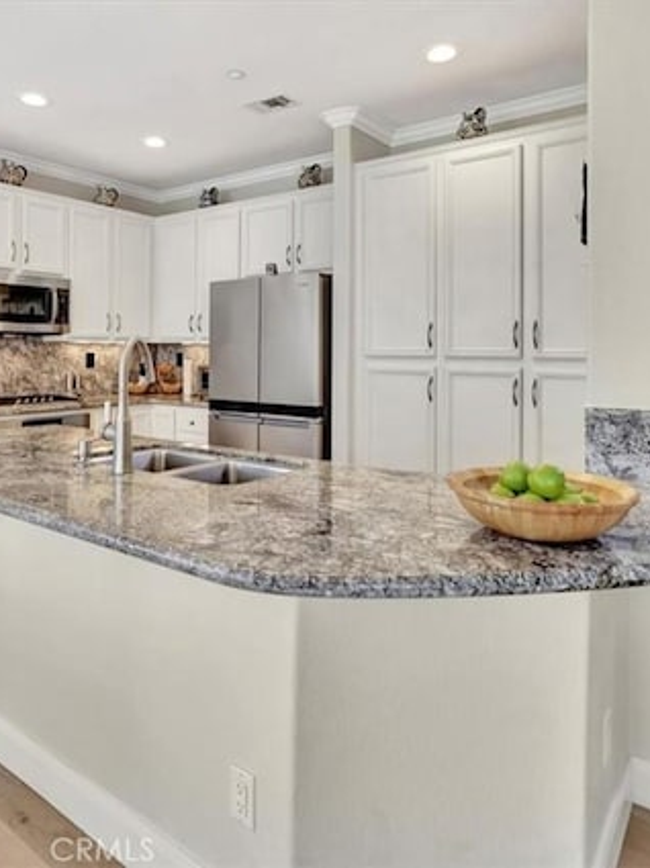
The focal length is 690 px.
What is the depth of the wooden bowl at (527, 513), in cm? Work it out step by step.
Edges: (449, 487), (639, 498)
Actual size: about 33.6 cm
Size in pixels = sqrt((639 - 449)^2 + (498 - 487)^2) = 190 px
Distance = focal length * actual size / size in pixels = 690 * 33.6 / 190 = 122.0 cm
